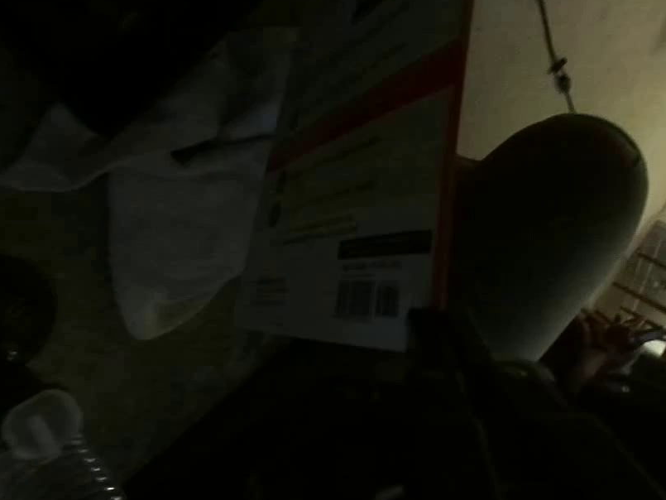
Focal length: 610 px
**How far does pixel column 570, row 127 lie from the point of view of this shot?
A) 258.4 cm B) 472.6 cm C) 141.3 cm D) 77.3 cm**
D

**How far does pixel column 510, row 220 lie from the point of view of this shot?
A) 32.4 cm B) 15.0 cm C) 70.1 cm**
C

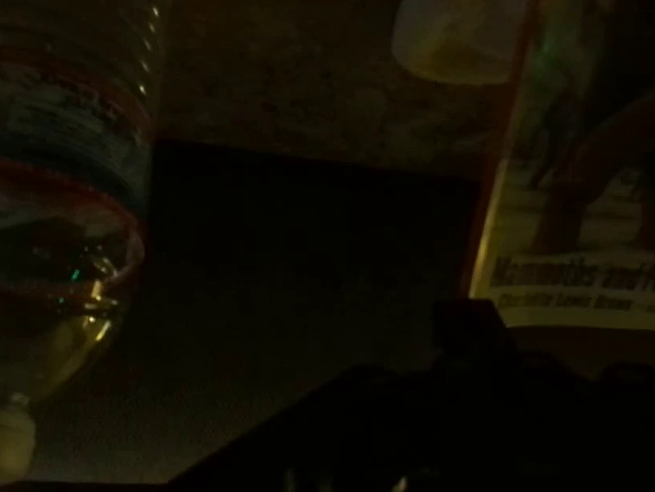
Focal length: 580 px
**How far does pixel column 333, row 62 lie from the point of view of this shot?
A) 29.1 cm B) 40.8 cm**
A

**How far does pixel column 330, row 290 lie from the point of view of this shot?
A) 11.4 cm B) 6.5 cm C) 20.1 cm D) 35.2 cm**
D

